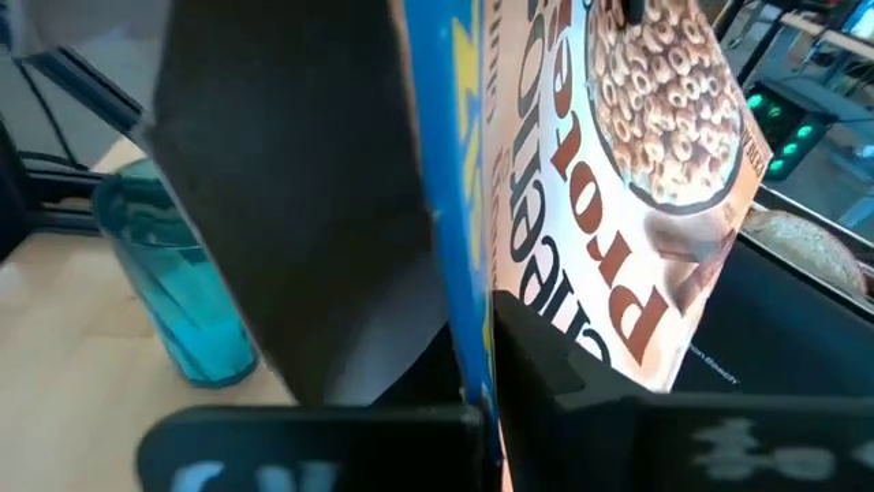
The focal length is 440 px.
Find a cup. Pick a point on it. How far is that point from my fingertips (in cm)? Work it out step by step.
Where the fingertips would meet: pixel (479, 320), depth ≈ 10.9 cm
Cup: pixel (178, 295), depth ≈ 26.4 cm
Forward = object depth - fingertip depth = 26.4 - 10.9 = 15.5 cm
Right of the fingertips ≈ -16.5 cm
Down from the fingertips ≈ 1.2 cm
Total distance = √(forward² + right² + down²) = √(15.5² + (-16.5)² + 1.2²) = 22.7 cm
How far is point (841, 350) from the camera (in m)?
0.25
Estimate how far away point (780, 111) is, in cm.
286.2
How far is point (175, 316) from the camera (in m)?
0.27
